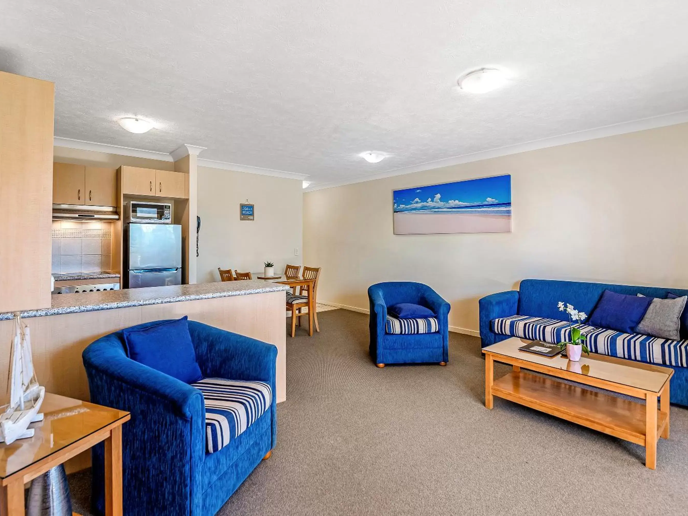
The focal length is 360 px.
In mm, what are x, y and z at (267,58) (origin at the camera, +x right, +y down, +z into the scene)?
(-508, -1322, 2362)

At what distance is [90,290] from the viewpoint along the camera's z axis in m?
3.68

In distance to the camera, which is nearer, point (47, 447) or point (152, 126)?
point (47, 447)

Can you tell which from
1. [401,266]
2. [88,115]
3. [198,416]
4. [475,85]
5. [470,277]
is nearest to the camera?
[198,416]

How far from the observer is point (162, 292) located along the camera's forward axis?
2.55 metres

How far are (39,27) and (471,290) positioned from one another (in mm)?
5047

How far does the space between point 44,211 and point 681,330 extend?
4784mm

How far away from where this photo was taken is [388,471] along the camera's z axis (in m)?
2.06

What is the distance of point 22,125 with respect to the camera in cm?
190

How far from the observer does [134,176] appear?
14.0ft

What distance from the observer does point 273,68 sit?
2.48m

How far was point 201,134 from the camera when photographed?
3.98 meters

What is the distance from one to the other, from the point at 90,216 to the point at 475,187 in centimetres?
490

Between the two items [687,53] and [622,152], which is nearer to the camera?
[687,53]

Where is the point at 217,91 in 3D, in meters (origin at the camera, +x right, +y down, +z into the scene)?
(-1.02, -1.34, 2.85)

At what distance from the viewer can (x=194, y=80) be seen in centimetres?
267

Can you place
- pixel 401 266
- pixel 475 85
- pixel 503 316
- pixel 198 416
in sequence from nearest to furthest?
pixel 198 416
pixel 475 85
pixel 503 316
pixel 401 266

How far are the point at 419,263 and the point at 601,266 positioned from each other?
242cm

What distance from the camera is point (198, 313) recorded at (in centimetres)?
252

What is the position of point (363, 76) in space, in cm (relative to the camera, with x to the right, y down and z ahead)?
(14, -133, 261)

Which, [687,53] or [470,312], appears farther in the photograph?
[470,312]

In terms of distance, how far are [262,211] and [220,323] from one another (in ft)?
11.7

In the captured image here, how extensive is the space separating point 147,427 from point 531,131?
4.34m
